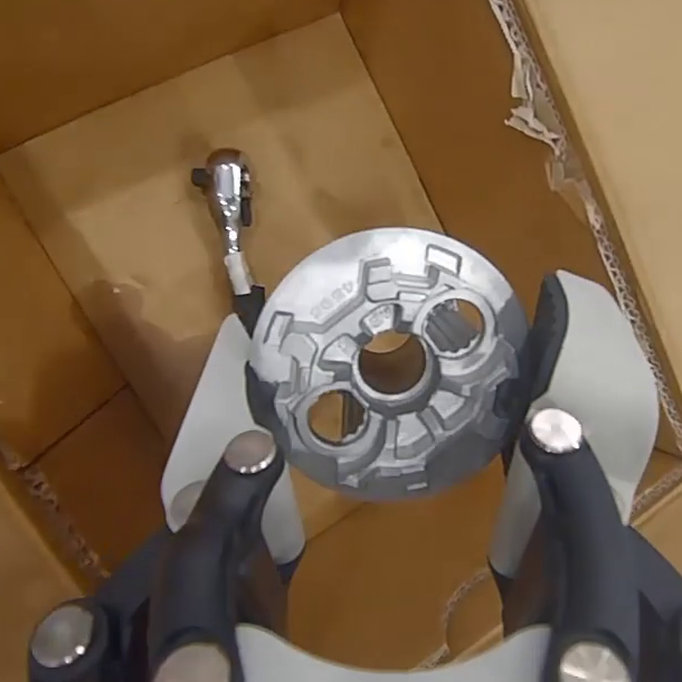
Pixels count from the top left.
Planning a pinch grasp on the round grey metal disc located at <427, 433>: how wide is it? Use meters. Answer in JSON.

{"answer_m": 0.052}

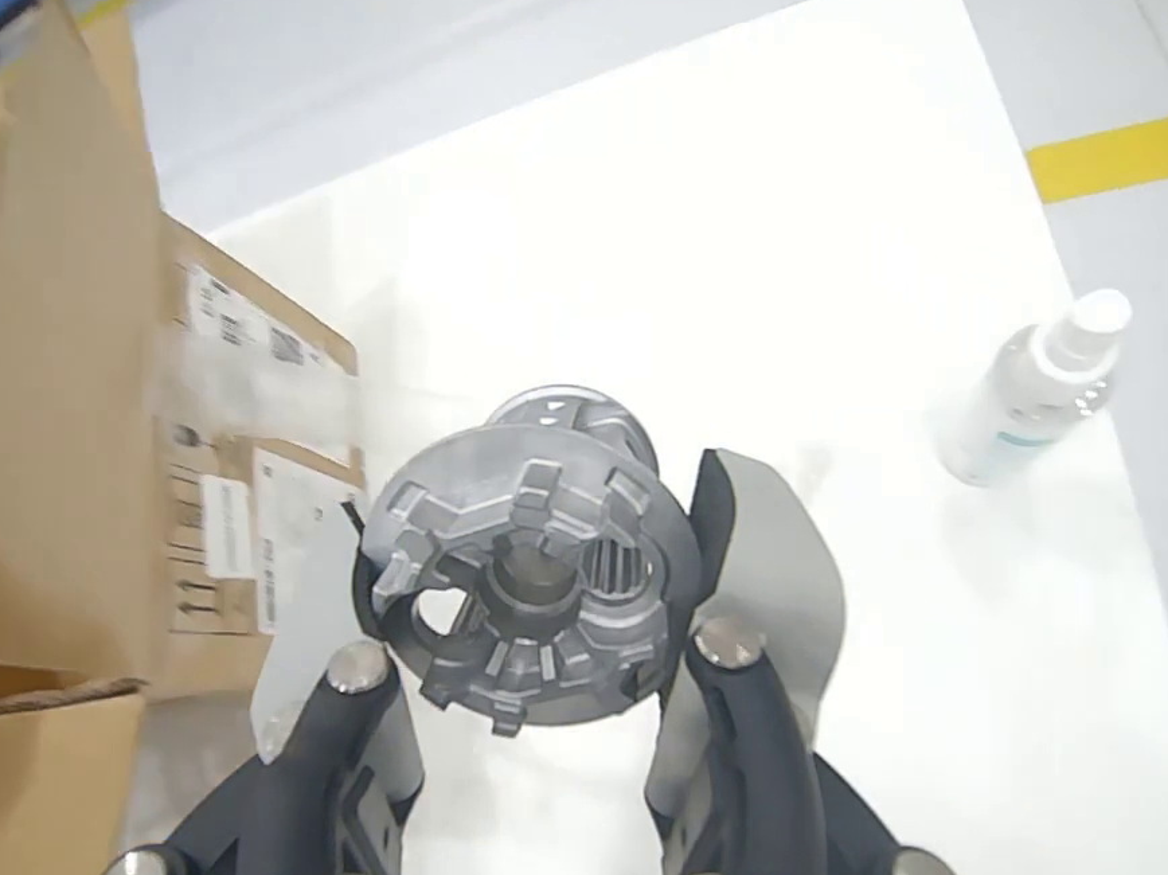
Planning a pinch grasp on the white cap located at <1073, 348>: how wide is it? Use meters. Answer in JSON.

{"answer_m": 0.031}

